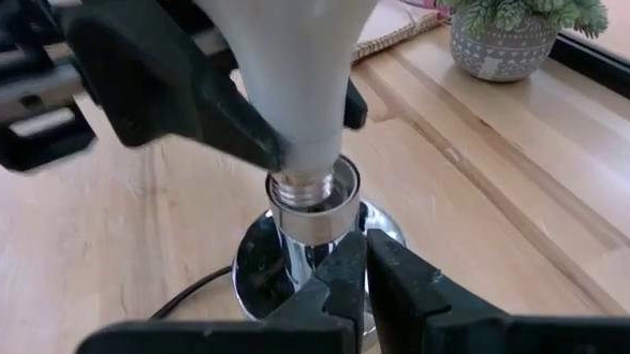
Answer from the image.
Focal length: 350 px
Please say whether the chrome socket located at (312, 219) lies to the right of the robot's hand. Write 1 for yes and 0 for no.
0
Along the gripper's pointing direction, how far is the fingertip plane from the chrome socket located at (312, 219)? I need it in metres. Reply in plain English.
That'd be 0.030 metres.
